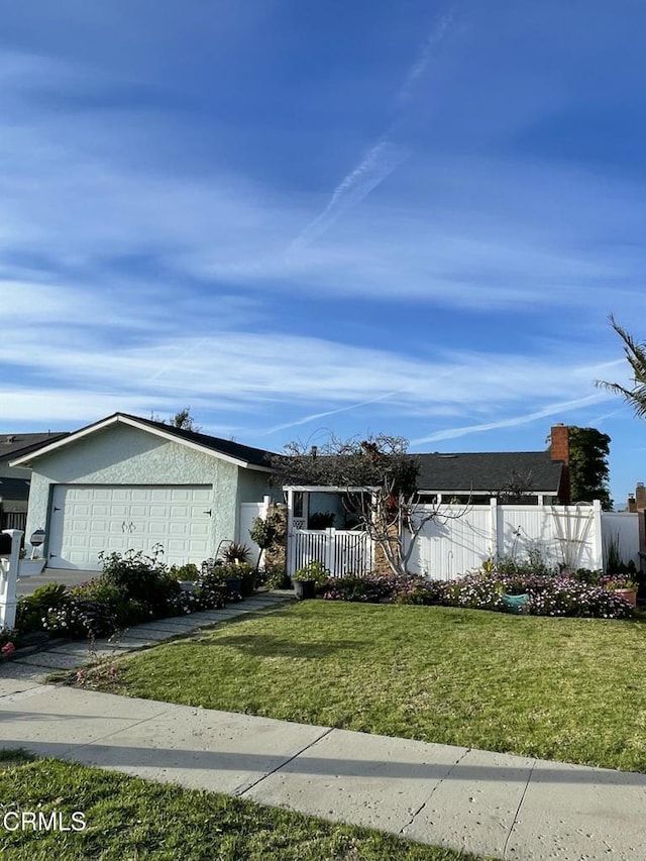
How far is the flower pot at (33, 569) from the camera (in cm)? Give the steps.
Endpoints: (19, 567), (43, 567)
Physical size ≈ 35.9 cm
Size in the image = 43 − 19 = 24 px
Focal length ≈ 600 px
Distance = focal length × physical size ÷ size in the image = 600 × 35.9 ÷ 24 = 897.5 cm
